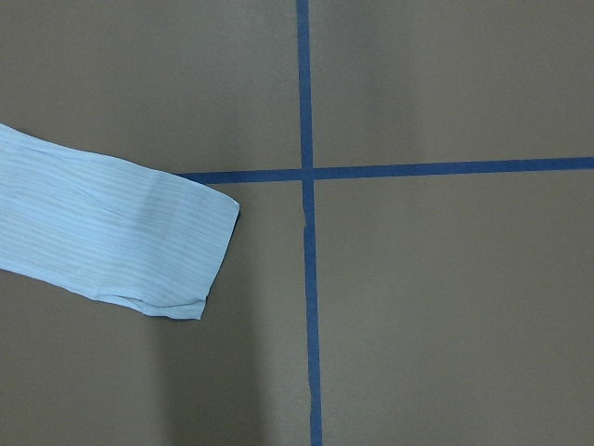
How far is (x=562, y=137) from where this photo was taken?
36.3 cm

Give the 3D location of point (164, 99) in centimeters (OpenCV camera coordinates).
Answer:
(-11.4, -10.4, 36.8)

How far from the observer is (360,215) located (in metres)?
0.367

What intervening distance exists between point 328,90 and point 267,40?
0.067m

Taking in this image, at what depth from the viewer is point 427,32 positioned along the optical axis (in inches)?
14.32

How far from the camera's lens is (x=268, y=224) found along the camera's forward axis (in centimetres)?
36.8

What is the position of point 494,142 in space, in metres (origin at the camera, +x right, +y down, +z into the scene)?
(0.166, -0.067, 0.364)

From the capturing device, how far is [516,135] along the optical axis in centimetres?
36.4

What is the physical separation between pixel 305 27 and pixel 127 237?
0.234m

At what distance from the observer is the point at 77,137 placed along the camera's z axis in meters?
0.369

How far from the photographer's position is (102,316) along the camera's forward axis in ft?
1.211

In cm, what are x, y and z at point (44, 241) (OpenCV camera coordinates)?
(-21.9, 1.7, 36.9)

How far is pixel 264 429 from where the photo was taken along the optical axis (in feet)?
1.211

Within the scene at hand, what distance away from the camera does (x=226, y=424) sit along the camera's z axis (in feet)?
1.213

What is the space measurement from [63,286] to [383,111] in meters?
0.313

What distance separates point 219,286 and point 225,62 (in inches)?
7.55

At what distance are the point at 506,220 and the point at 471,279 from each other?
58 mm

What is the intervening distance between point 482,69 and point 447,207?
0.396 ft
